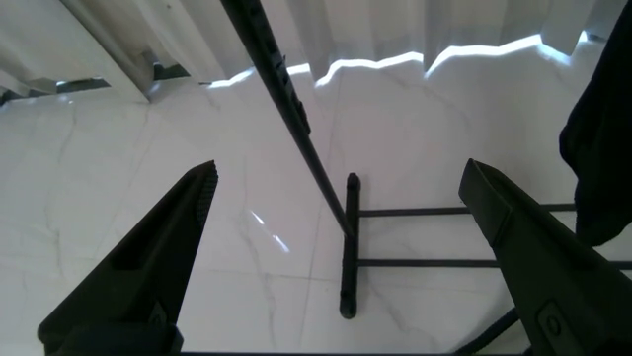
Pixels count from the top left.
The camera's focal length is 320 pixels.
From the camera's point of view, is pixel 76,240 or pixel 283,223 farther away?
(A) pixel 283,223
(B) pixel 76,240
(B) pixel 76,240
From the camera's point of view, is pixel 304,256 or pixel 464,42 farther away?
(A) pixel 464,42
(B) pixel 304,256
(A) pixel 464,42
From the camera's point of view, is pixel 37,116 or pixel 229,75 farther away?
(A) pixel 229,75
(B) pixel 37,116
(B) pixel 37,116
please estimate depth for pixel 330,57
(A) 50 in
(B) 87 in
(A) 50 in
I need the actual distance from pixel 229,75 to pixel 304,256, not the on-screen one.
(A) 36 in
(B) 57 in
(A) 36 in
